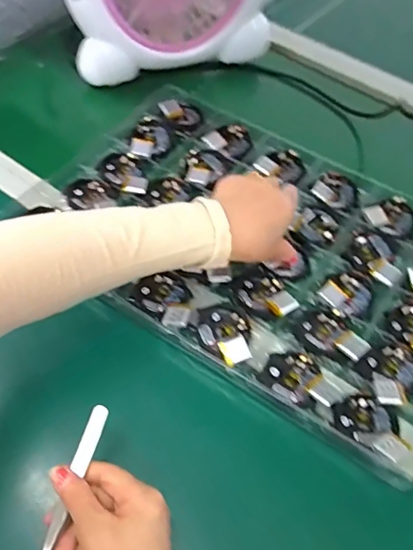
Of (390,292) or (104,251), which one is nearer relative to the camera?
(104,251)

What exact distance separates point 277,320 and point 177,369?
0.338ft

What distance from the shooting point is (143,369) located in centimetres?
44.3

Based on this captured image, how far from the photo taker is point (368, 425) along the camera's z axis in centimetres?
37.0

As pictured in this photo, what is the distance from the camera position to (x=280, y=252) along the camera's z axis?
1.475ft

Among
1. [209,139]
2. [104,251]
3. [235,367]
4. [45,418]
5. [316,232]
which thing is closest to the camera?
[104,251]

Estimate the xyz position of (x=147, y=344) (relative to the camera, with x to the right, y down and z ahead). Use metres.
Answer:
(-0.057, 0.068, 0.429)

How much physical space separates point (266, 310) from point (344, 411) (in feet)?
0.369

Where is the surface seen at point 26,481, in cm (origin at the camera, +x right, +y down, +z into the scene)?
(-18.6, 21.3, 43.1)

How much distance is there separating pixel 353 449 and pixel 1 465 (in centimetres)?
34.3

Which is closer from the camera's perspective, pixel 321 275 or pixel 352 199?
pixel 321 275

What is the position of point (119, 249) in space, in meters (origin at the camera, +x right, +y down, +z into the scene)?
(-0.060, -0.015, 0.313)

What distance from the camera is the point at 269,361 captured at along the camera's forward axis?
0.396 metres

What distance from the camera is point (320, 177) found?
553mm

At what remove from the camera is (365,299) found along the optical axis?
1.495ft

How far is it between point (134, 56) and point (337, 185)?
0.984ft

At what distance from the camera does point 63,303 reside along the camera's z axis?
0.316m

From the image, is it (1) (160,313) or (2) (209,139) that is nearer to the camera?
(1) (160,313)

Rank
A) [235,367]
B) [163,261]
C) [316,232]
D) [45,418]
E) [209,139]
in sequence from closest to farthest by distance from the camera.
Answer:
[163,261] < [235,367] < [45,418] < [316,232] < [209,139]

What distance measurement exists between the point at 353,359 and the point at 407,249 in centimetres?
15.9

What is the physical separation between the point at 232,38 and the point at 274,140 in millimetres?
167

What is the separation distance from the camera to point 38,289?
0.289 metres

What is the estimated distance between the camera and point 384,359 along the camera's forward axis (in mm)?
415
